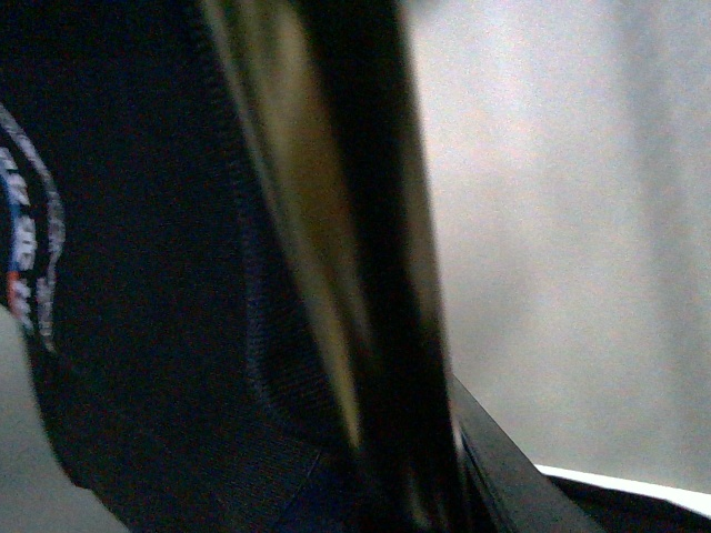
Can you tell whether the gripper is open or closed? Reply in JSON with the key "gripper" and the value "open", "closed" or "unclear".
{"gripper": "unclear"}
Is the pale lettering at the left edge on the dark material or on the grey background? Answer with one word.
Material
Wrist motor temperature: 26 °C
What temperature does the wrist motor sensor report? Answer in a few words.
26 °C
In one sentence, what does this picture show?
A blurry close-up of dark fabric-like material with stitching and a patch of lettering, beside a shiny brassy and black strip, against a pale grey background.
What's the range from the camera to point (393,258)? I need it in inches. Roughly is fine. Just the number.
4
